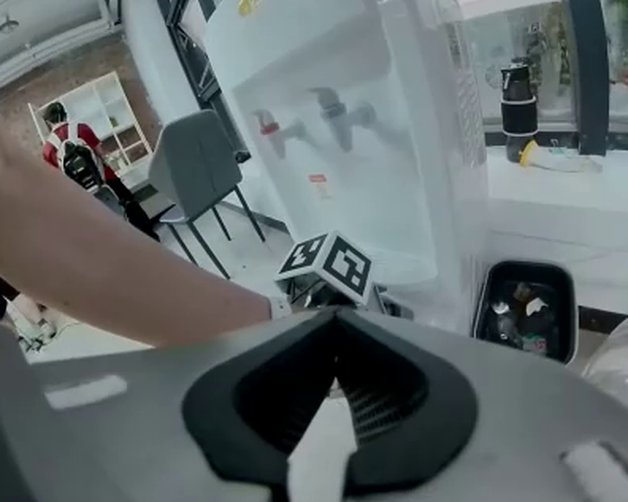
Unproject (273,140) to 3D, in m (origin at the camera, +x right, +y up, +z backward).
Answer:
(-0.053, 0.135, -0.275)

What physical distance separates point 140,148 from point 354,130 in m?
3.285

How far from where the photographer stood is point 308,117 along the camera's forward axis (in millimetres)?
273

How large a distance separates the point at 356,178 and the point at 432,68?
168 millimetres

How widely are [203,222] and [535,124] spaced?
7.730 feet

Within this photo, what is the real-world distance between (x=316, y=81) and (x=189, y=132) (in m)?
0.885

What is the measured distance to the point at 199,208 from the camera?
41.84 inches

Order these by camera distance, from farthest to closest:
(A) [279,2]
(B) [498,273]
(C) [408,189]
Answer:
(B) [498,273] > (C) [408,189] > (A) [279,2]

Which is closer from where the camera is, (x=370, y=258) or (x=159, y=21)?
(x=370, y=258)

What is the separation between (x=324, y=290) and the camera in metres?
0.253

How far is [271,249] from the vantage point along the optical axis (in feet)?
4.533

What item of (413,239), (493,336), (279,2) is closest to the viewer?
(279,2)

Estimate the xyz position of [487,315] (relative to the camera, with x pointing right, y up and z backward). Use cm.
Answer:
(38.5, -16.5, -47.6)

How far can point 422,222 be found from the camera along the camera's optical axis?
269mm

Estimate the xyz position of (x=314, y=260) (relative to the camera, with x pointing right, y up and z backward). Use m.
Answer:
(0.001, -0.010, -0.241)

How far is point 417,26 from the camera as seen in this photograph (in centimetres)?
11.4

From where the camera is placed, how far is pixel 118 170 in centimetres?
235.6

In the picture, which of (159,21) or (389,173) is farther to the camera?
(159,21)

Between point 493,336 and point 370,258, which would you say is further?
point 493,336

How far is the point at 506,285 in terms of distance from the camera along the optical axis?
497 mm

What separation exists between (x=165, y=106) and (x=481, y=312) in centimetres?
293.6

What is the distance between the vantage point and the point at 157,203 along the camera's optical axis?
9.423 ft

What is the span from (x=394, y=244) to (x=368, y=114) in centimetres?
18.4
